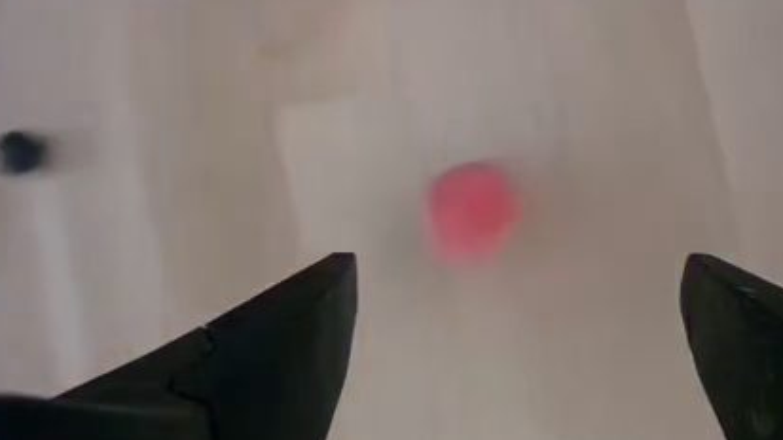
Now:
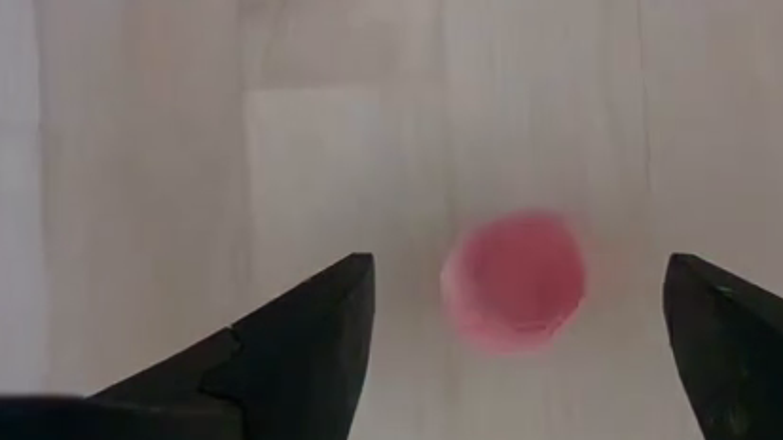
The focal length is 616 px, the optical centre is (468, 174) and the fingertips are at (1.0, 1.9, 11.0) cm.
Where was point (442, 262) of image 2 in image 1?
[422, 209]
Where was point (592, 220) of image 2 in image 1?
[523, 167]
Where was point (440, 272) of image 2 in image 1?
[422, 216]
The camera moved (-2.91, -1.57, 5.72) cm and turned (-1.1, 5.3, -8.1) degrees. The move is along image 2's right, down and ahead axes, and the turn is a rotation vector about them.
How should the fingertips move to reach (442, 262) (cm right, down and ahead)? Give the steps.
In image 1: (422, 209)
Lens distortion: small
With the camera's turn undone = (422, 209) rotated by (1.1, -5.3, 8.1) degrees = (361, 187)
Disparity in x = 361 - 442 = -81 px
Pixels from centre = 361 - 468 = -107 px
Depth = (focal length × move right - pixels from centre × move ahead) / disparity = (616 × (-2.91) - (-107) × 5.72) / (-81) = (-1792.56 - (-612.04)) / (-81) = -1180.52 / (-81) = 14.6 cm
Right of the camera = (x - centre x) × depth / focal length = (442 - 468) × 14.6 / 616 = -0.6 cm
Down from the camera = (y - centre y) × depth / focal length = (262 - 174) × 14.6 / 616 = 2.1 cm
From the fingertips = (right, down, depth) - fingertips = (-0.6, 2.1, 14.6) - (1.0, 1.9, 11.0) = (-1.6, 0.2, 3.6) cm
If I closed now, would that point be between the fingertips? no
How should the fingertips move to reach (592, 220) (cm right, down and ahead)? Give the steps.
In image 1: (523, 167)
Lens distortion: small
With the camera's turn undone = (523, 167) rotated by (1.1, -5.3, 8.1) degrees = (467, 159)
Disparity in x = 467 - 592 = -125 px
Pixels from centre = 467 - 468 = -1 px
Depth = (focal length × move right - pixels from centre × move ahead) / disparity = (616 × (-2.91) - (-1) × 5.72) / (-125) = (-1792.56 - (-5.72)) / (-125) = -1786.84 / (-125) = 14.3 cm
Right of the camera = (x - centre x) × depth / focal length = (592 - 468) × 14.3 / 616 = 2.9 cm
Down from the camera = (y - centre y) × depth / focal length = (220 - 174) × 14.3 / 616 = 1.1 cm
From the fingertips = (right, down, depth) - fingertips = (2.9, 1.1, 14.3) - (1.0, 1.9, 11.0) = (1.9, -0.8, 3.3) cm
If I closed now, would that point be between the fingertips? no
